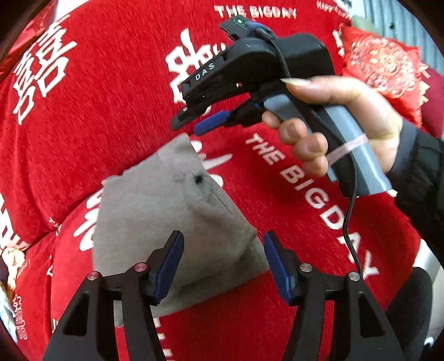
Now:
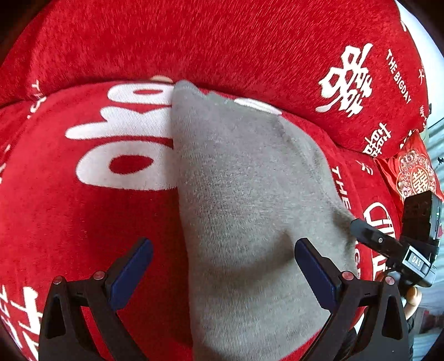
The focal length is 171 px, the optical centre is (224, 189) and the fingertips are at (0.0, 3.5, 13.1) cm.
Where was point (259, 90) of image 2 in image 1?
[153, 143]
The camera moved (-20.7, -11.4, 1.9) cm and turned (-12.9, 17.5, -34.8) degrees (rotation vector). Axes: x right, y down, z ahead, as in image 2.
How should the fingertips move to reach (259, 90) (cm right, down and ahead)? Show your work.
In image 1: (153, 143)
Lens distortion: too large to triangulate
Depth ≈ 25.0 cm
Right of the camera ≈ 6.0 cm
Down from the camera ≈ -16.9 cm
From the fingertips = (right, down, depth) − fingertips = (6.0, -16.9, 25.0) − (0.0, 3.5, 13.1) = (6.0, -20.4, 11.9) cm
Would the fingertips close on that exact spot? no
